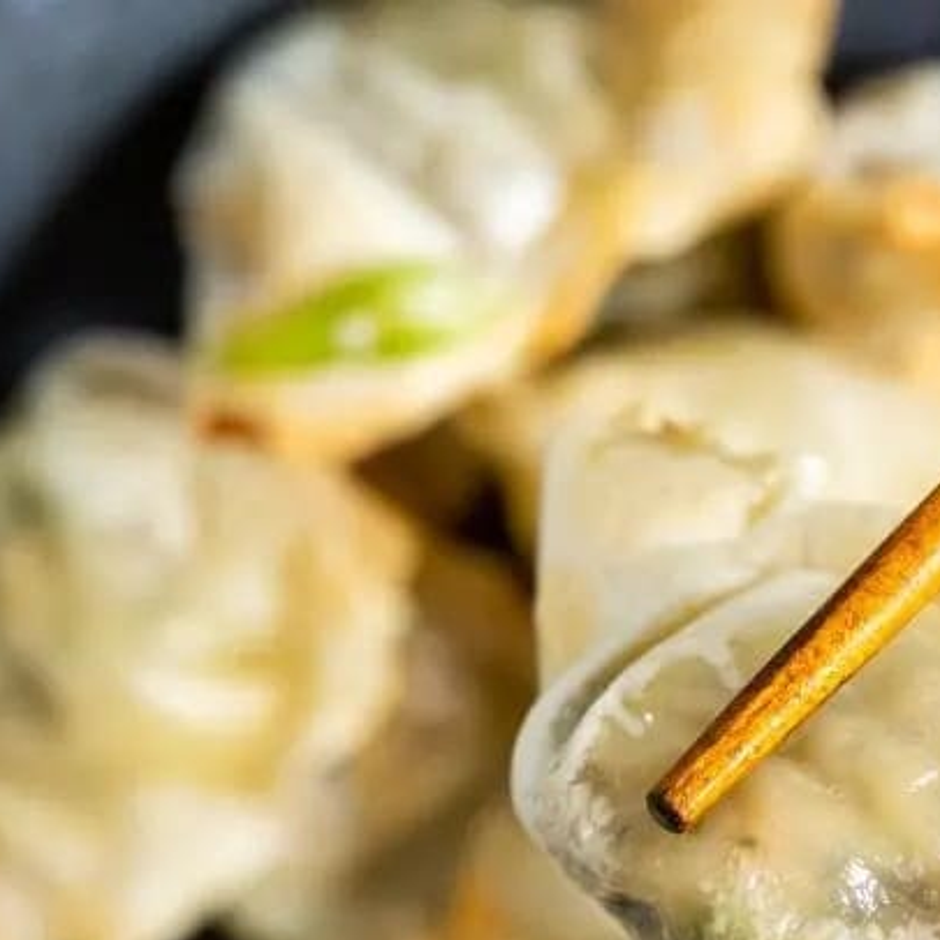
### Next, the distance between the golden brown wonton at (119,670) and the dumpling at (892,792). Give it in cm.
11 cm

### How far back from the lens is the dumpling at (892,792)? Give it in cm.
23 cm

